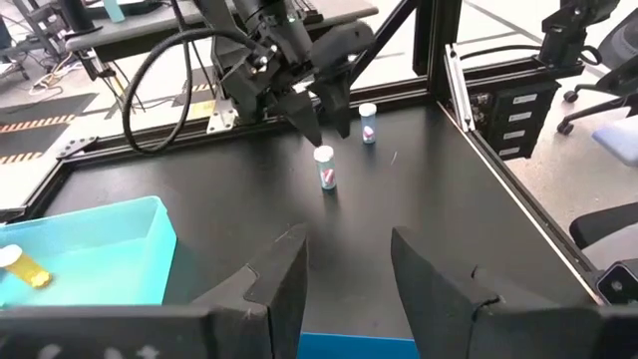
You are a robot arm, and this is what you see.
Q: How far off is the table bottle @ [324, 167] from whoever took this picture? Roughly is fine.
A: 45 cm.
Q: Compute the depth of the spot at pixel [37, 112] in camera coordinates. Roughly is fine.
A: 278 cm.
Q: Let me know the depth of the spot at pixel [526, 179]. Roughly is fine.
A: 153 cm.
Q: Does the camera see the spot at pixel [239, 343] at a greater distance than the spot at pixel [43, 23]? Reply YES or NO.
A: NO.
Q: Compute the depth of the spot at pixel [297, 264] in camera coordinates. Roughly is fine.
A: 8 cm.
